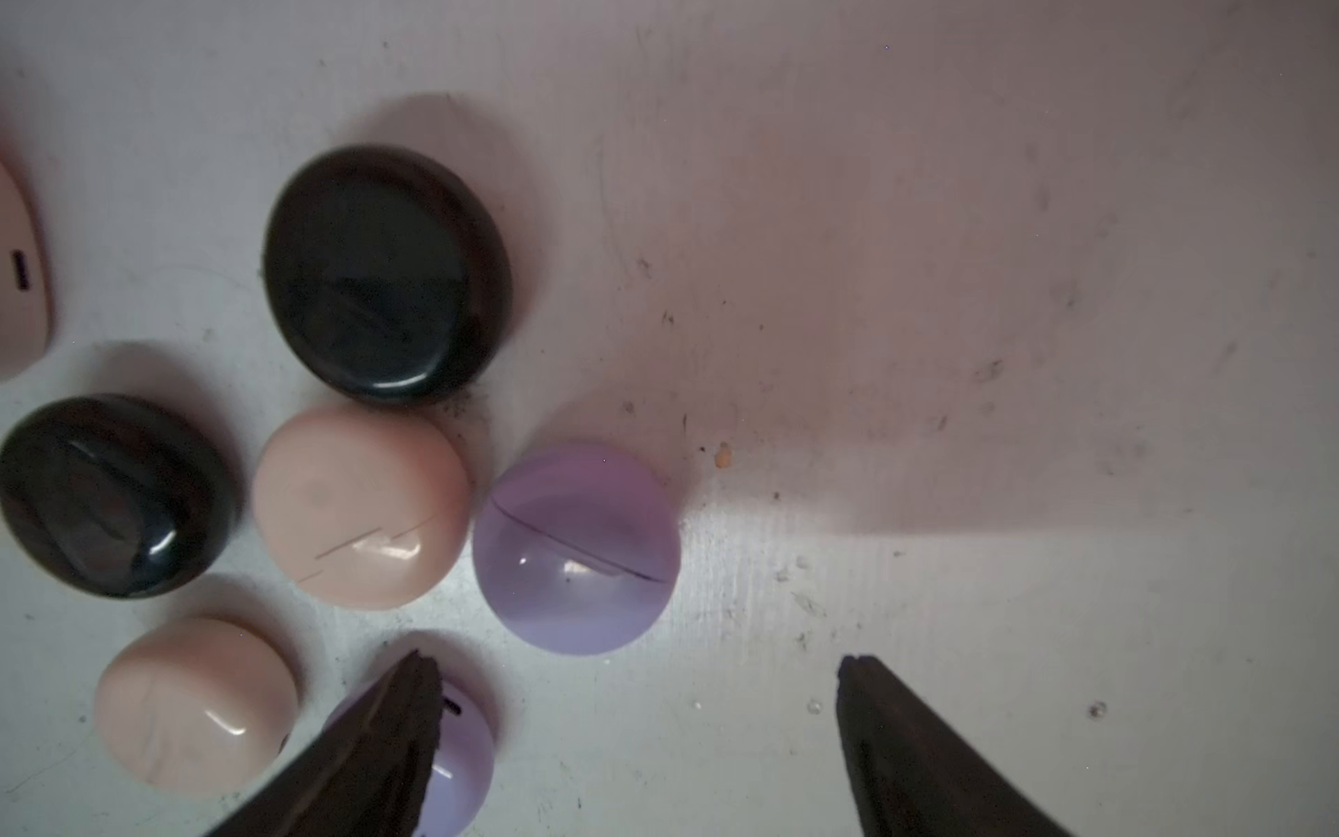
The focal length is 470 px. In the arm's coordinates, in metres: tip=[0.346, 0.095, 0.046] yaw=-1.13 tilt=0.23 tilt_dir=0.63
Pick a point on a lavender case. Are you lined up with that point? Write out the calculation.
Lavender case: at (576, 546)
Spot straight below the gripper: (654, 640)
Error right in the image ≈ -0.017 m
Error up in the image ≈ 0.022 m
Image right, in the arm's axes = (cos(yaw), sin(yaw)) = (cos(-1.13), sin(-1.13)) = (0.427, -0.904)
Image up, in the arm's axes = (-sin(yaw), cos(yaw)) = (0.904, 0.427)
Move = error right × image right + error up × image up = -0.017 × (0.427, -0.904) + 0.022 × (0.904, 0.427) = (0.013, 0.025) m
New position = tip + move = (0.346, 0.095) + (0.013, 0.025) = (0.359, 0.120) m
Distance to move = √(0.013² + 0.025²) = 0.028 m
Lined up (within 0.02 m)? 0.028 ≥ 0.02, so no
